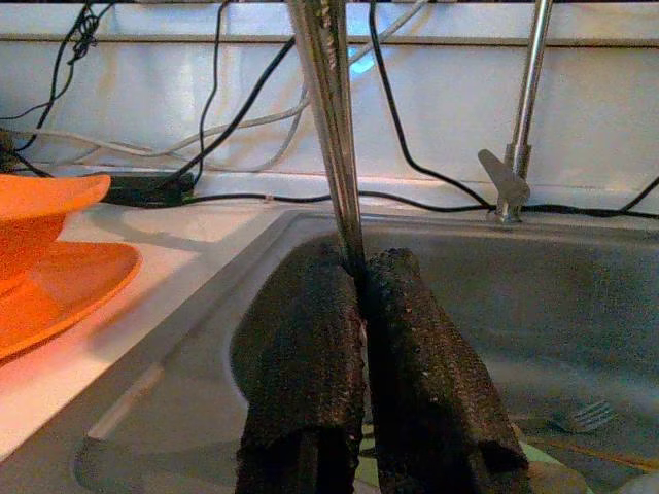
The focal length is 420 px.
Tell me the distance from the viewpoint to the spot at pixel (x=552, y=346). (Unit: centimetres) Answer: 45.7 centimetres
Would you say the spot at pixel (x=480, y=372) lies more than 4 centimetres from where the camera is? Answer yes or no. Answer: yes
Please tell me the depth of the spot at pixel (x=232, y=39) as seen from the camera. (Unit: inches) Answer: 19.2 inches
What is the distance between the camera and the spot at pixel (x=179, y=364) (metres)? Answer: 0.181 metres
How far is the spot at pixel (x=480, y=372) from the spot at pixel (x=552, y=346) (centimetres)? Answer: 46.6 centimetres
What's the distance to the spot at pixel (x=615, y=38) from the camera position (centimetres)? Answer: 43.5 centimetres
